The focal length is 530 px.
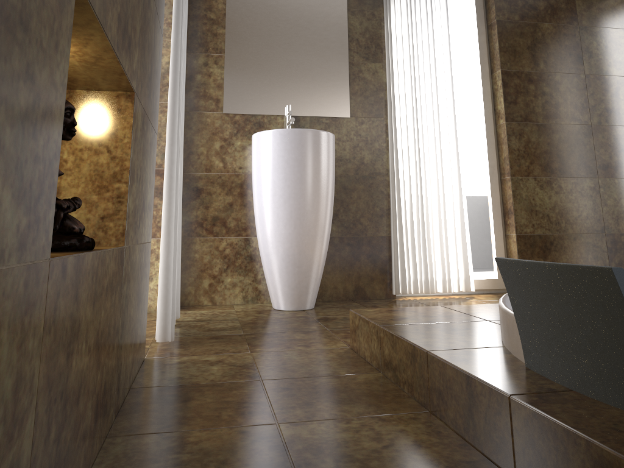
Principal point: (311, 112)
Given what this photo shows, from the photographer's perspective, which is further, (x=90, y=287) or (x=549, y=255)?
(x=549, y=255)

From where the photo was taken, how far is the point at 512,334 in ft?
3.70

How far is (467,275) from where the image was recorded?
10.2ft

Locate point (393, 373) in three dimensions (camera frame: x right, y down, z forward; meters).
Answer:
(0.21, 0.68, 1.37)

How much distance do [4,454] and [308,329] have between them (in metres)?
1.73

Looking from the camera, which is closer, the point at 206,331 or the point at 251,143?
the point at 206,331

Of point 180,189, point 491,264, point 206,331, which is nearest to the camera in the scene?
point 206,331

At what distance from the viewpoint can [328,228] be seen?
274cm

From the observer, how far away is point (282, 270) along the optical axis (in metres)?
2.62

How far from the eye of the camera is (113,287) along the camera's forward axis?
1.04 metres

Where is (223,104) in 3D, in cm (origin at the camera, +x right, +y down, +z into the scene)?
(-52, -5, 310)

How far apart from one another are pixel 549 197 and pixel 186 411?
2863 mm

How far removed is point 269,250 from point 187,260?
526 mm

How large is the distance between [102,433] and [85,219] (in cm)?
42

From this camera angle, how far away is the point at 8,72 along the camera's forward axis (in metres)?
0.47

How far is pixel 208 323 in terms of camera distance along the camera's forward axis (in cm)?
227

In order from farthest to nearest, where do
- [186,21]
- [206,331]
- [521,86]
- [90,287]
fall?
1. [521,86]
2. [186,21]
3. [206,331]
4. [90,287]

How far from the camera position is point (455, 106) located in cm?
338

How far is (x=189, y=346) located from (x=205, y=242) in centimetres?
111

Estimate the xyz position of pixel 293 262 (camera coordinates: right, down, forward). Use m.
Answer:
(-0.09, 0.74, 2.61)

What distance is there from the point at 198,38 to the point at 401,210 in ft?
5.19

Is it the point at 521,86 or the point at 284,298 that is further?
the point at 521,86

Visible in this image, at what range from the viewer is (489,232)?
19.6 feet
